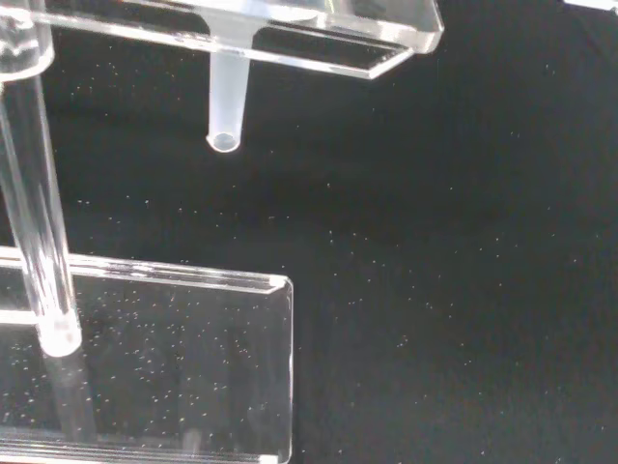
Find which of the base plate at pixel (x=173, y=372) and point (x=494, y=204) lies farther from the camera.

point (x=494, y=204)

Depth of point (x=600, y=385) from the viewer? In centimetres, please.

29.7

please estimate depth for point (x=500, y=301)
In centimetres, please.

32.3

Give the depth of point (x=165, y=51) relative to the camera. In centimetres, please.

42.5

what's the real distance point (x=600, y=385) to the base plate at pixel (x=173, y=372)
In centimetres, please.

20.8

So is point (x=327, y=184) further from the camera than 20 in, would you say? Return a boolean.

False

